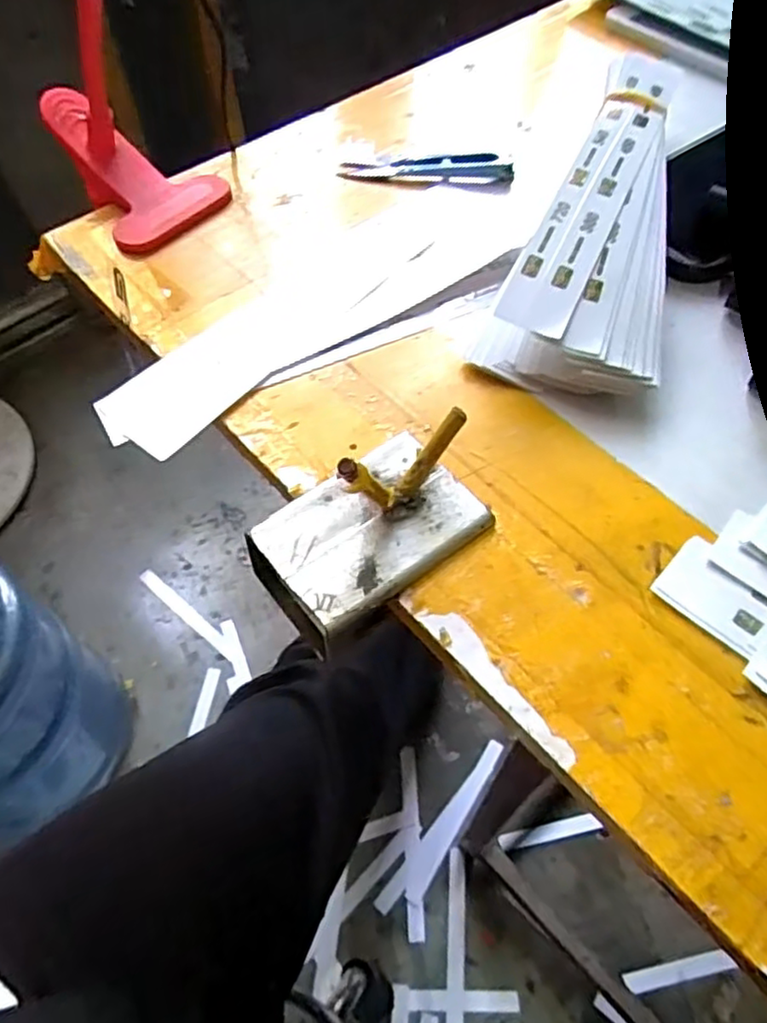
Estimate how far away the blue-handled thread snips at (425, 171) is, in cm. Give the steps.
Edge pixels: (338, 169), (514, 169)
Actual size ≈ 10.4 cm
Size in the image = 514 − 338 = 176 px
Focal length ≈ 670 px
Distance = focal length × actual size / size in the image = 670 × 10.4 / 176 = 39.6 cm
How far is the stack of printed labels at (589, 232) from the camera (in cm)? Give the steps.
Edge pixels: (674, 71), (514, 386)
Actual size ≈ 18.0 cm
Size in the image = √((674 − 514)² + (386 − 71)²) = 353 px
Distance = focal length × actual size / size in the image = 670 × 18.0 / 353 = 34.2 cm
